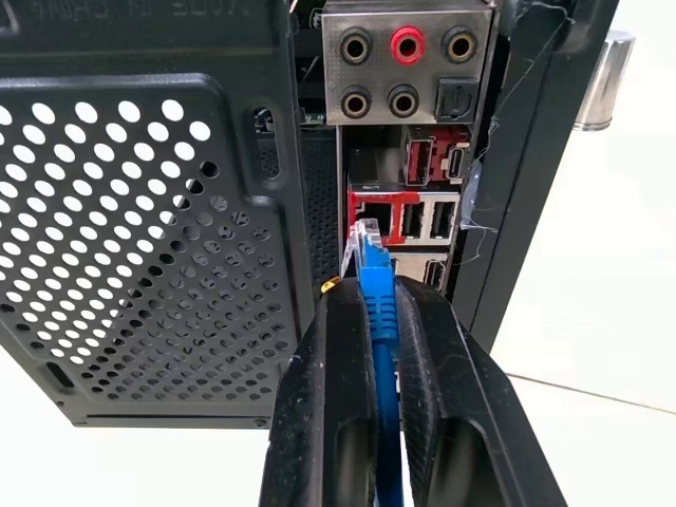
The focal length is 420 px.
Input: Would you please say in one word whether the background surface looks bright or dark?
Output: Bright
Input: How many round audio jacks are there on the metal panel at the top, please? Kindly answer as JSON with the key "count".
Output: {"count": 5}
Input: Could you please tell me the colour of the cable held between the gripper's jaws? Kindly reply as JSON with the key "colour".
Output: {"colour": "blue"}
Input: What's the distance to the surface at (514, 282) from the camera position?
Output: 13.9 cm
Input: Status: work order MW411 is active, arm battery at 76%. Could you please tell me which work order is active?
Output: Work order MW411
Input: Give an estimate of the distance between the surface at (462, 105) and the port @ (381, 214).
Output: 3.8 cm
